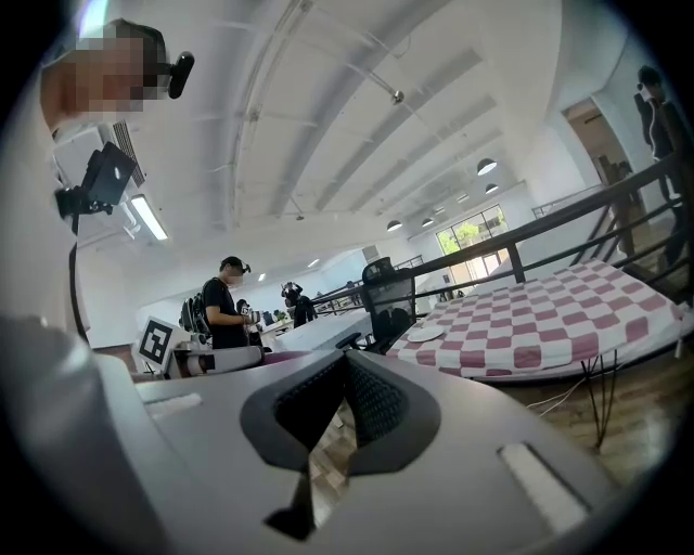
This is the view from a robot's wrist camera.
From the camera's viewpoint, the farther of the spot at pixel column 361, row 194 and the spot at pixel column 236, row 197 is the spot at pixel column 361, row 194.
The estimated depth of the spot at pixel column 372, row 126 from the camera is 2.7 m.
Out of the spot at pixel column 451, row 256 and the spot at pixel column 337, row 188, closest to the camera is the spot at pixel column 451, row 256.
